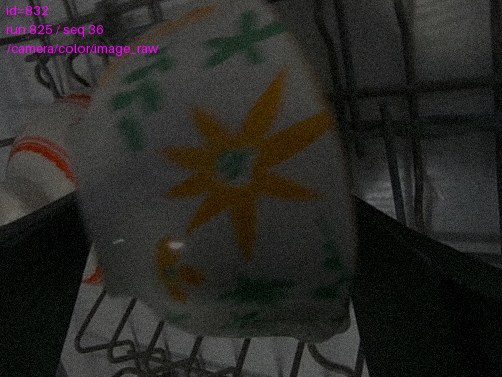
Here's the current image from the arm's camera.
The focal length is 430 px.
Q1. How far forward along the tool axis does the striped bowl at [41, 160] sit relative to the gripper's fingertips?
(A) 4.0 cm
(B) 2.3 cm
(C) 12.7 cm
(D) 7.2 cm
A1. (A)

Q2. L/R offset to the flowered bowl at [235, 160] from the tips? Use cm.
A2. 0.7 cm to the right.

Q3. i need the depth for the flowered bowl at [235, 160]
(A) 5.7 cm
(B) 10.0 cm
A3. (B)

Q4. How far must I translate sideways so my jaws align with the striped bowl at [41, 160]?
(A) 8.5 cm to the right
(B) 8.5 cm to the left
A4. (B)

